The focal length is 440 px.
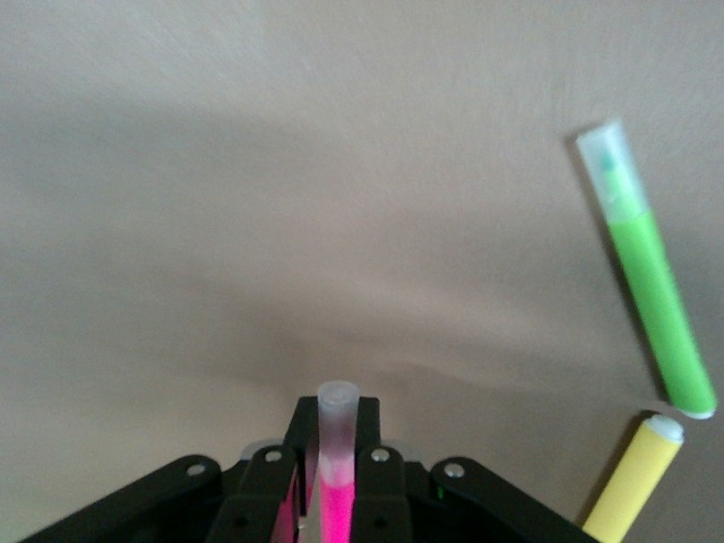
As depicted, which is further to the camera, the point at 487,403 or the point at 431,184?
the point at 487,403

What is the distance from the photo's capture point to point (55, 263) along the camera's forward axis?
0.198 m

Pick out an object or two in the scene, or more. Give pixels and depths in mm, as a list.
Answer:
- pink marker (335,480): 158 mm

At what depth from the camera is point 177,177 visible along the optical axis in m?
0.182

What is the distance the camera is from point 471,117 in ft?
0.546

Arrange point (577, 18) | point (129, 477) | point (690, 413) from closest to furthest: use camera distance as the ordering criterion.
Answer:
point (577, 18) → point (690, 413) → point (129, 477)

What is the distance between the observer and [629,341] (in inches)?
7.42

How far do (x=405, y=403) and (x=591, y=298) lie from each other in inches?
3.70

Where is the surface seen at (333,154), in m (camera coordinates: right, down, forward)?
(-0.013, -0.049, 0.175)

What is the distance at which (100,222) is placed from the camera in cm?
19.0

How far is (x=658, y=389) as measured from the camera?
0.194 m

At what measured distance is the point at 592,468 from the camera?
8.22 inches

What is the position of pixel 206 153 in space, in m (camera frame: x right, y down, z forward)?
(-0.065, -0.050, 0.178)

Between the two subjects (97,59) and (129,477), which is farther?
(129,477)

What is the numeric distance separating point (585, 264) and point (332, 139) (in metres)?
0.115

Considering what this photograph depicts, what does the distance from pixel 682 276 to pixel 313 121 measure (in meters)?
0.162

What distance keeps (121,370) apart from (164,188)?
94 millimetres

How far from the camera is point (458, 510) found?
4.04 inches
